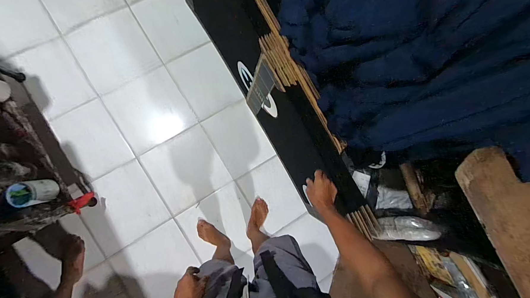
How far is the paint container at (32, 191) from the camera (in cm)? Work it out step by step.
Edge pixels: (5, 199), (59, 186)
Physical size: about 24.0 cm
Size in the image = sqrt((59 - 5)^2 + (199 - 186)^2) = 56 px
Focal length: about 230 px
Distance from the camera = focal length * physical size / size in the image = 230 * 24.0 / 56 = 98.6 cm
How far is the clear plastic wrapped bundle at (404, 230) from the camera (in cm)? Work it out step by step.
Edge pixels: (375, 228), (444, 230)
Physical size: about 31.1 cm
Size in the image = sqrt((444 - 375)^2 + (230 - 228)^2) = 69 px
Distance from the camera = focal length * physical size / size in the image = 230 * 31.1 / 69 = 103.7 cm
